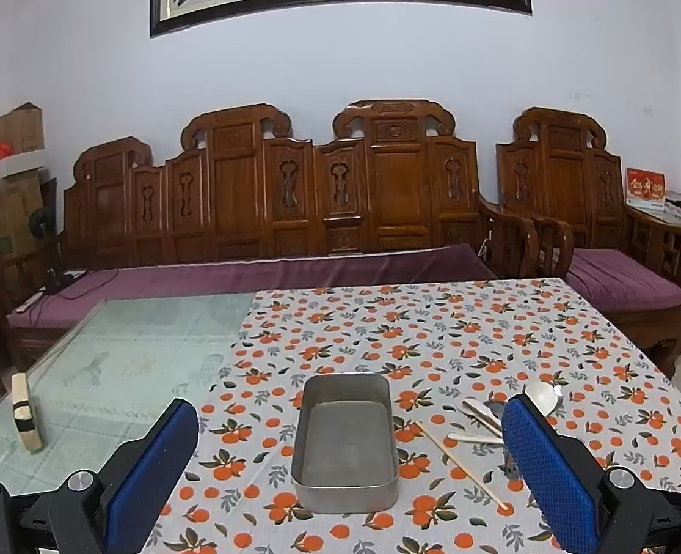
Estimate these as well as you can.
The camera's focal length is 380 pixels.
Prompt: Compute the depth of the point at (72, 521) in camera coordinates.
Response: Roughly 5.0 cm from the viewpoint.

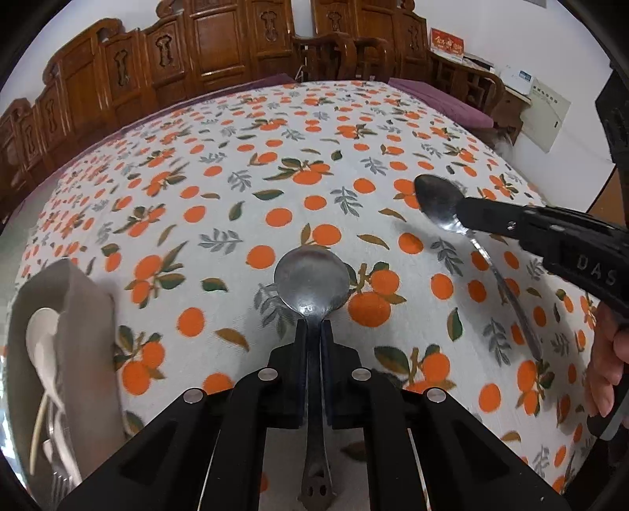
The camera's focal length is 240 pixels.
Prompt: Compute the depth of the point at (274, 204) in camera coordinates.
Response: Roughly 20.2 cm from the viewpoint.

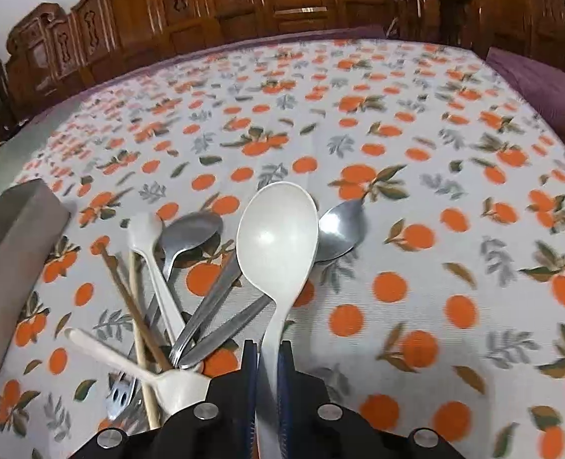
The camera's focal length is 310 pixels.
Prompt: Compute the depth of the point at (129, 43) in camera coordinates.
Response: Roughly 110.2 cm from the viewpoint.

